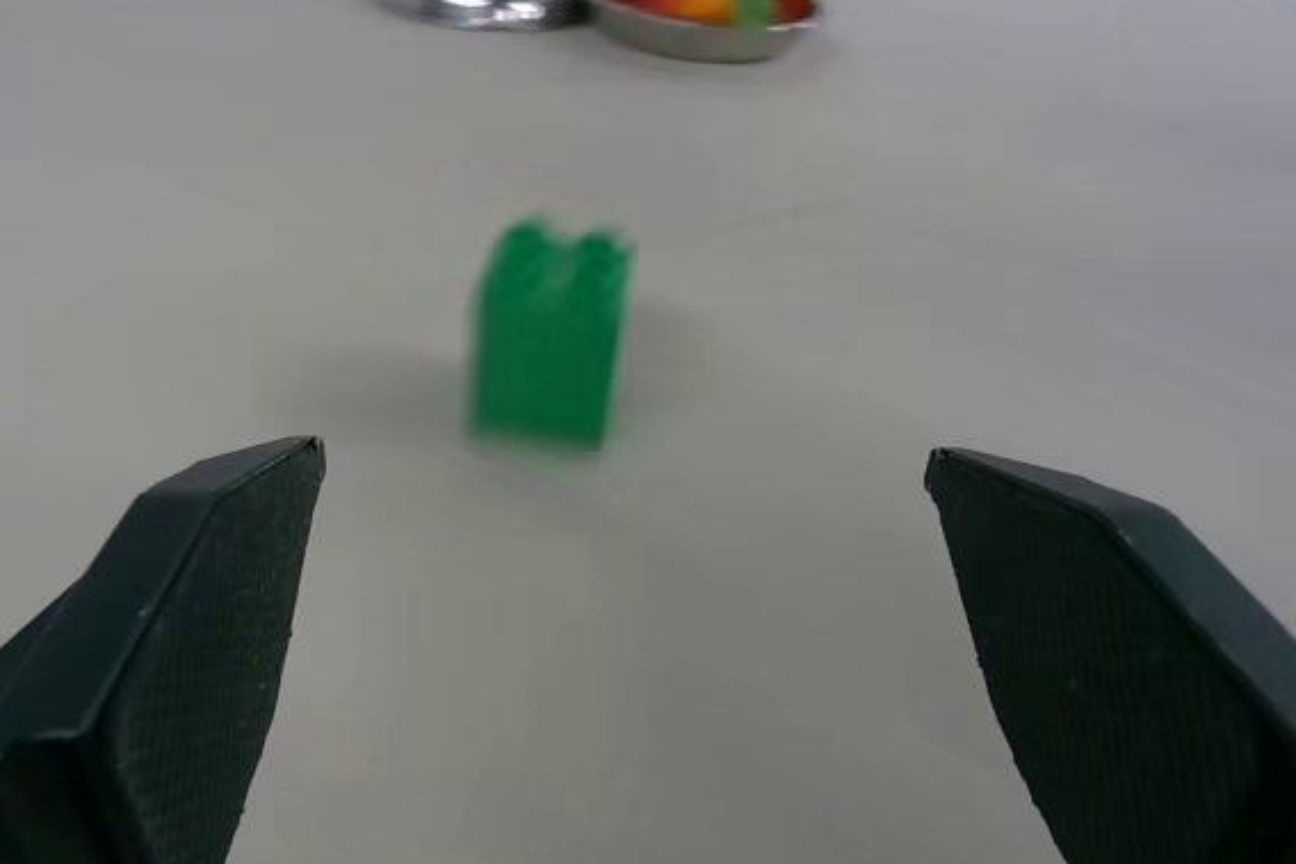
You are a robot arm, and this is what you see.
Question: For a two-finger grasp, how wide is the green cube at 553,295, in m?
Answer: About 0.032m

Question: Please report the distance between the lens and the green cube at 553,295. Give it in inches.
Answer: About 7.7in

